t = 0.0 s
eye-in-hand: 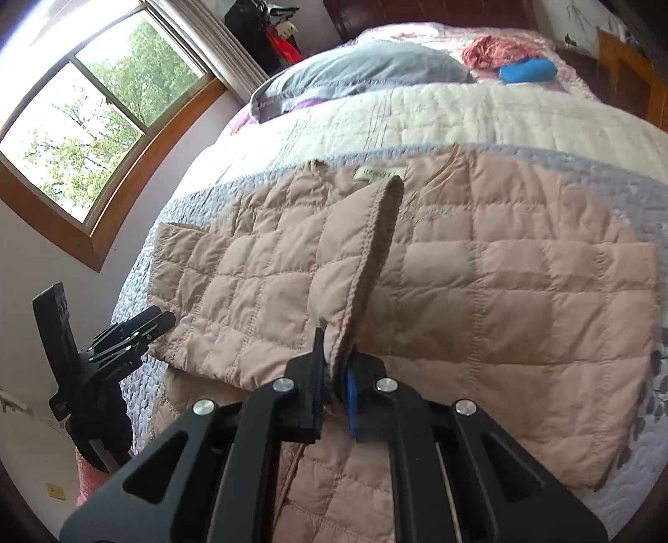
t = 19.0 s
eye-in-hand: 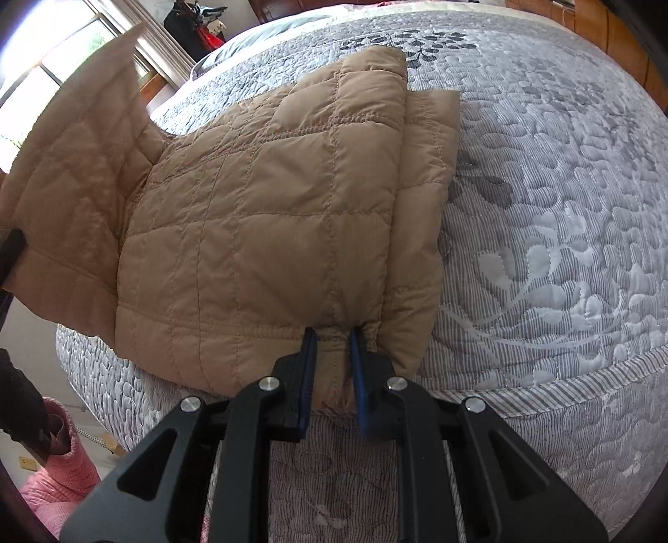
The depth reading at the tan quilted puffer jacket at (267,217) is 0.128 meters.
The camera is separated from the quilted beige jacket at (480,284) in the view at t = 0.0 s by 0.162 meters.
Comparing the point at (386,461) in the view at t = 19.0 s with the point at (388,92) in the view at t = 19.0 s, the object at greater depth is the point at (388,92) in the view at t = 19.0 s.
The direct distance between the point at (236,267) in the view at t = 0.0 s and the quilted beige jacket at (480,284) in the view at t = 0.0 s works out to 0.216 meters.
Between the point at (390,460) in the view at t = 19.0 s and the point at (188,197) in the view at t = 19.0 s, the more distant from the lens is the point at (188,197) in the view at t = 19.0 s.
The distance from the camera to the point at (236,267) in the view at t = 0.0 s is 0.240 meters.
